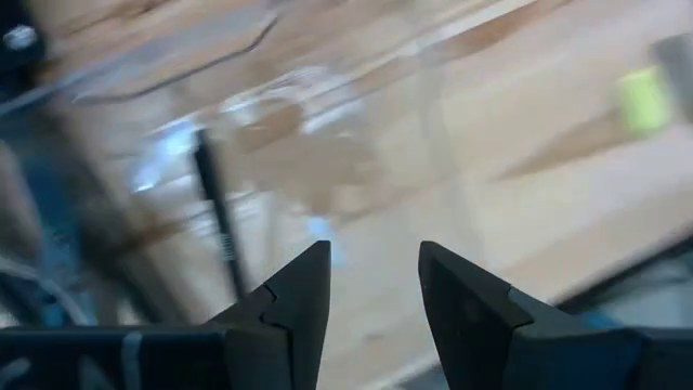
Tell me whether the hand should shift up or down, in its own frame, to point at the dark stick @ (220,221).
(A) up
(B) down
B
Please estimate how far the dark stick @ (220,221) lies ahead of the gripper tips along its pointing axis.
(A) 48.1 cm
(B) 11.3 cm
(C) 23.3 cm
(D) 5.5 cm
B
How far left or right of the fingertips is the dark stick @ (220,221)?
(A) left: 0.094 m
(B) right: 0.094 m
A
